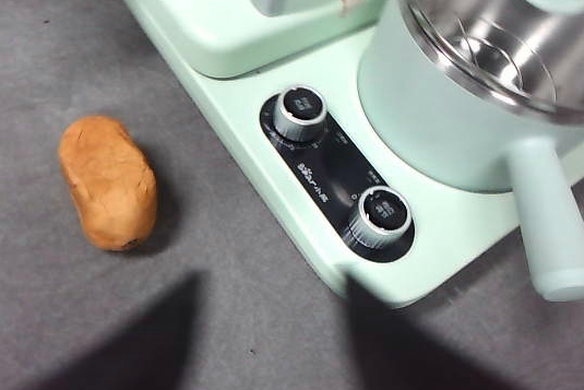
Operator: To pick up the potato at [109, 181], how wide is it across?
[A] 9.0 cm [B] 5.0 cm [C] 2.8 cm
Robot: B
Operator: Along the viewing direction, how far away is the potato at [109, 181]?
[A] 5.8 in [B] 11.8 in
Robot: B
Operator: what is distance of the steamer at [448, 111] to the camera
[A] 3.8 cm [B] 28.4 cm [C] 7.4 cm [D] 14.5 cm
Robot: B
